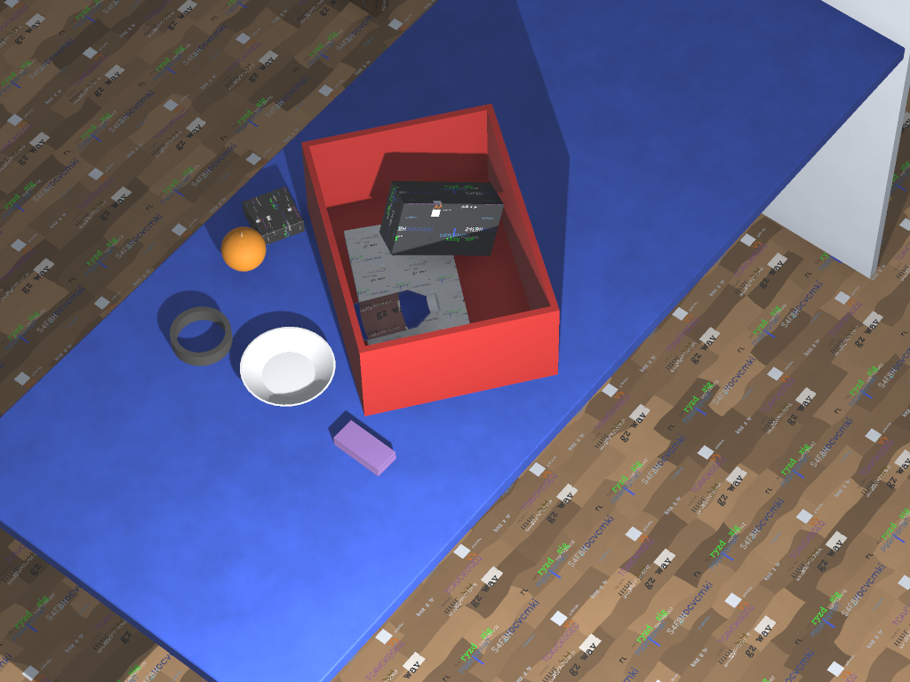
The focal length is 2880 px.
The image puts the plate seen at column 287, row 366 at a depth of 4.36 m.
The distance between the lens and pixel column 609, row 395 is 5.09 m.
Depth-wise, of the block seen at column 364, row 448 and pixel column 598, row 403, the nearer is the block seen at column 364, row 448.
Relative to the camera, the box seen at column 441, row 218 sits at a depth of 4.38 m.
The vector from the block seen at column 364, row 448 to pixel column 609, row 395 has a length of 0.93 m.
